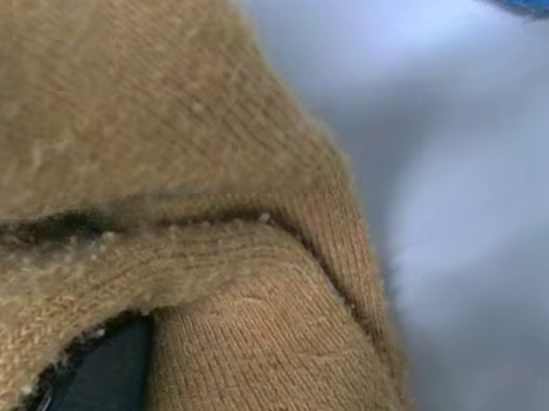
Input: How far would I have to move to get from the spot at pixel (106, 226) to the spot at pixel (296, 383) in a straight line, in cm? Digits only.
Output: 3.3
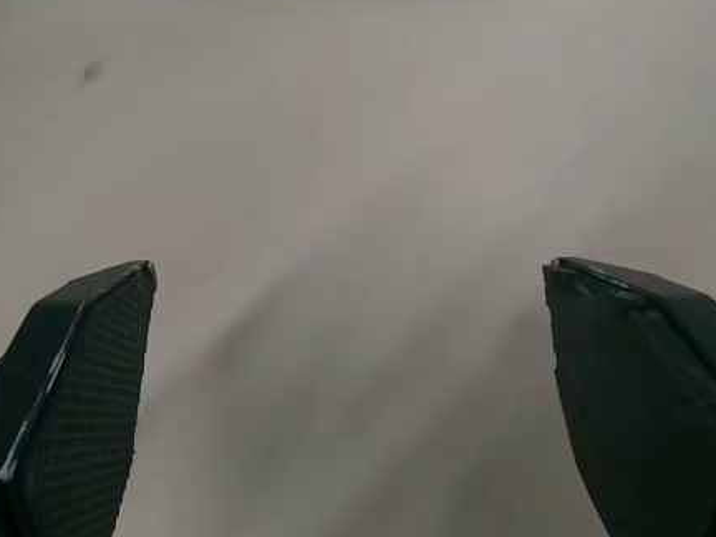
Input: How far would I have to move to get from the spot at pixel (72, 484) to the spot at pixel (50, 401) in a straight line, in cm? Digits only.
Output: 1.0
